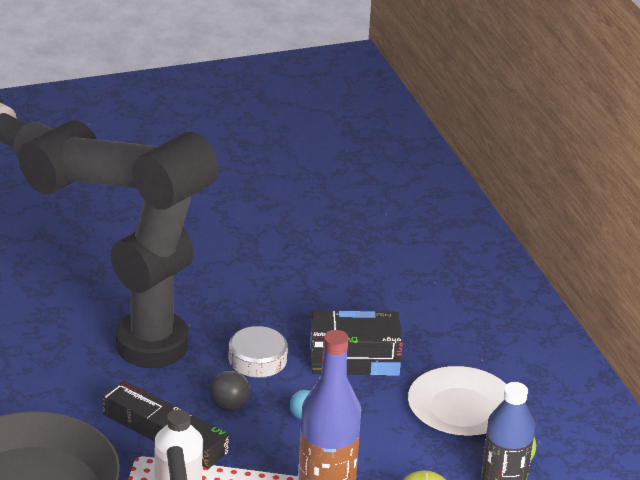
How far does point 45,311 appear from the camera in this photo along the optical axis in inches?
120.82

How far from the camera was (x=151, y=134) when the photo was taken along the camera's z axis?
3.488m

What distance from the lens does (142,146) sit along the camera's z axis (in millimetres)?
2816

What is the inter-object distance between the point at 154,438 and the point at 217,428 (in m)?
0.092

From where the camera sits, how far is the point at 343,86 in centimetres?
364.9

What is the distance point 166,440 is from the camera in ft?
8.785

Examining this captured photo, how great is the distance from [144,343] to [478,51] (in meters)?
0.771

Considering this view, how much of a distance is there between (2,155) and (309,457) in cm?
102.5

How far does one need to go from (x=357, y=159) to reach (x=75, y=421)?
0.857 metres

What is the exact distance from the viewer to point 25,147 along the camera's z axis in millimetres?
2892

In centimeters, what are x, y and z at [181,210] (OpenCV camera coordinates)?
(-19.0, -4.1, 281.7)

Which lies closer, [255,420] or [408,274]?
[255,420]

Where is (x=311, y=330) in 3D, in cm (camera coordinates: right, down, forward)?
(-1.2, 13.3, 301.2)

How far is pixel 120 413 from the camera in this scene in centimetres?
285.1

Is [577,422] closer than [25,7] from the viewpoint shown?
Yes

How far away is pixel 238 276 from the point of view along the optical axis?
3.165 meters

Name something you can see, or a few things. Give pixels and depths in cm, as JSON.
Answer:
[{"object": "bottle", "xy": [180, 438], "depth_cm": 267.4}, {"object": "plate", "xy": [456, 399], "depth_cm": 293.9}]

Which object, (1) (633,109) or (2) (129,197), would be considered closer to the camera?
(1) (633,109)
